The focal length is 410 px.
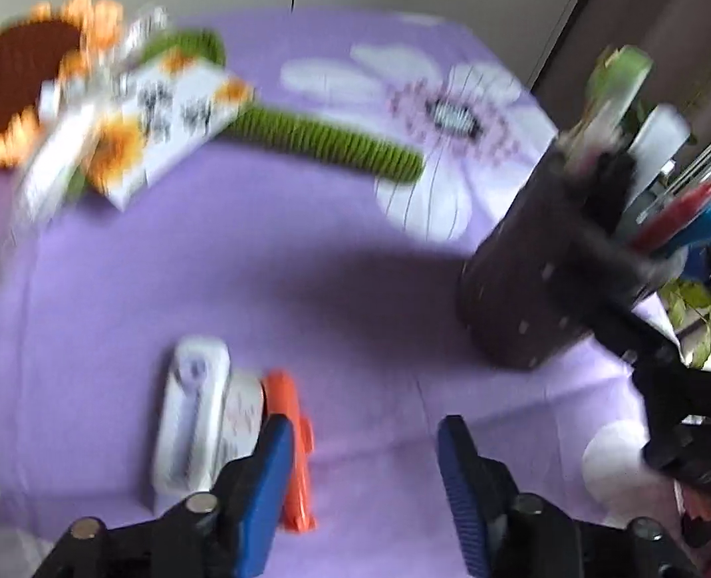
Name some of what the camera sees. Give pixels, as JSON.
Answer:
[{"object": "orange pen", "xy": [299, 481]}]

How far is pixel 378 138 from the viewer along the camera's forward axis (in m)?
0.233

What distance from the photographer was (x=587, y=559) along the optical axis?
0.058 m

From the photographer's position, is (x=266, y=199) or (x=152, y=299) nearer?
(x=152, y=299)

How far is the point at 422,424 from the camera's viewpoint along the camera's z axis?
173 millimetres

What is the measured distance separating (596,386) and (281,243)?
190 mm

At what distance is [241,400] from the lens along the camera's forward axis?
158mm

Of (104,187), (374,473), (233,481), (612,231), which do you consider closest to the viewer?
(233,481)

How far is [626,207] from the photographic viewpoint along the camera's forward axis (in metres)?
0.107

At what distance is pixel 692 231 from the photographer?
9.9cm

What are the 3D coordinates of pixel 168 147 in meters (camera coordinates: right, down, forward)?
(-0.103, -0.079, 0.200)

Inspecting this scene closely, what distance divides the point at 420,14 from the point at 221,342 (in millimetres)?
667

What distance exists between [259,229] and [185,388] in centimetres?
9.5

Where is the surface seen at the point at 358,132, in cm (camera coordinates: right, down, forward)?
(0.1, -9.3, 23.2)

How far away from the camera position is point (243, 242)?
206 mm

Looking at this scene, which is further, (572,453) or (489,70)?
(489,70)

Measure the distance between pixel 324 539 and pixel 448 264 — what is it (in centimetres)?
15.2

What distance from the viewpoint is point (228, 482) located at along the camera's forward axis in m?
0.085
